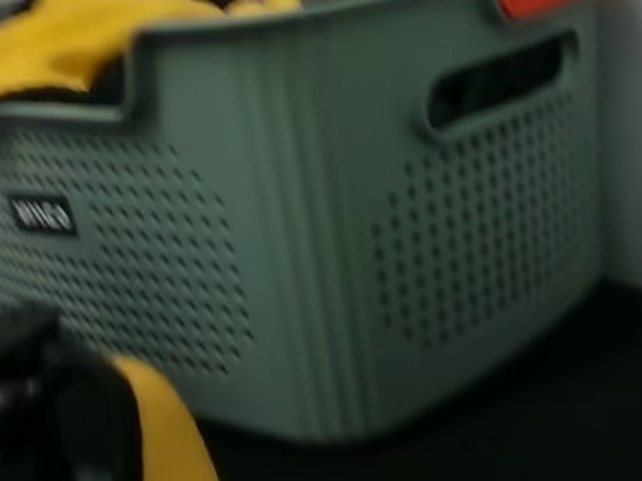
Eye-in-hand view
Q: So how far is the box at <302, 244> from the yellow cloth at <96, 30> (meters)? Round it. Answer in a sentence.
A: The yellow cloth at <96, 30> lies at a distance from the box at <302, 244> of about 0.22 m.
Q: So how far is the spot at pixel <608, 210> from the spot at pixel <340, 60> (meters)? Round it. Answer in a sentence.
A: The spot at pixel <340, 60> lies at a distance from the spot at pixel <608, 210> of about 0.23 m.
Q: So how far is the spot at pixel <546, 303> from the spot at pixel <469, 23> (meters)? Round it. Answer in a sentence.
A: The spot at pixel <469, 23> lies at a distance from the spot at pixel <546, 303> of about 0.16 m.
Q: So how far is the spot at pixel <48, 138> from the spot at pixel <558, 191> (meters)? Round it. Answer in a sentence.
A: The spot at pixel <558, 191> lies at a distance from the spot at pixel <48, 138> of about 0.24 m.
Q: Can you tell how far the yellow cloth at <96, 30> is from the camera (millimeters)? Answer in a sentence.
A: From the lens, the yellow cloth at <96, 30> is about 569 mm away.
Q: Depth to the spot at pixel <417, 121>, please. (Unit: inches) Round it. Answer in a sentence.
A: From the viewpoint of this photo, the spot at pixel <417, 121> is 17 in away.
